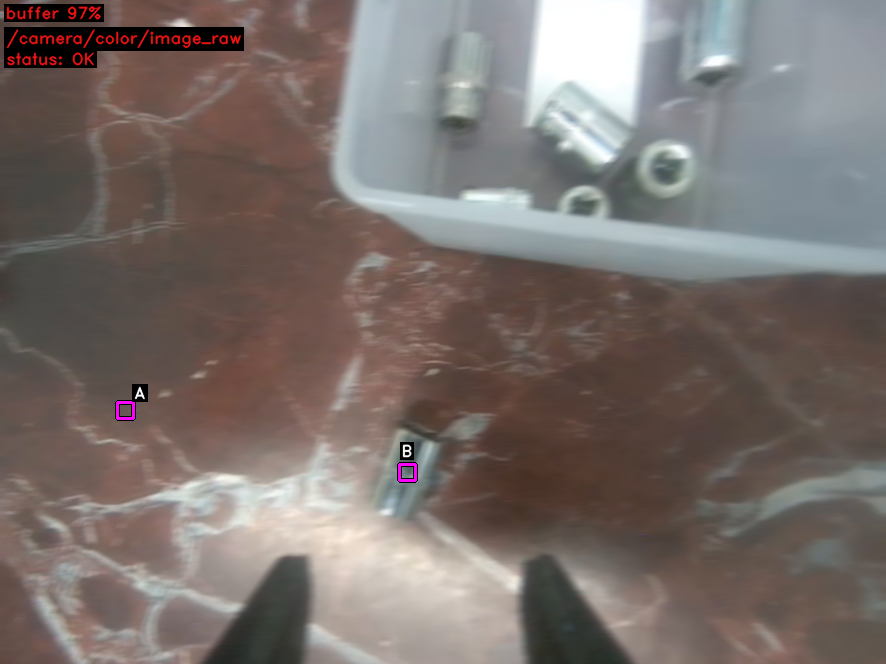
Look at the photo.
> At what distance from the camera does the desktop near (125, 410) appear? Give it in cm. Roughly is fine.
18
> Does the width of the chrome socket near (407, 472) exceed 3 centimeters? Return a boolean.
False
